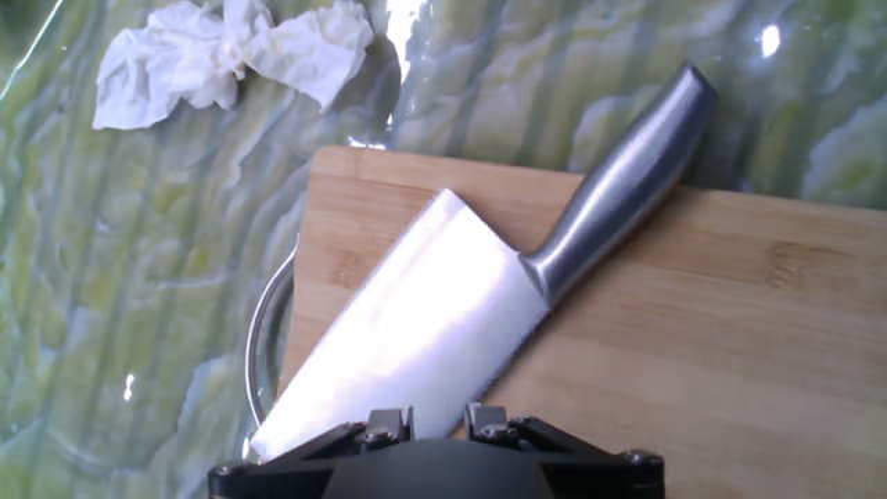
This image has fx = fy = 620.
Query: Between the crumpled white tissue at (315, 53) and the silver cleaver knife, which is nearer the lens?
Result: The silver cleaver knife.
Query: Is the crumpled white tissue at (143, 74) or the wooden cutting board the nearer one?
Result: The wooden cutting board.
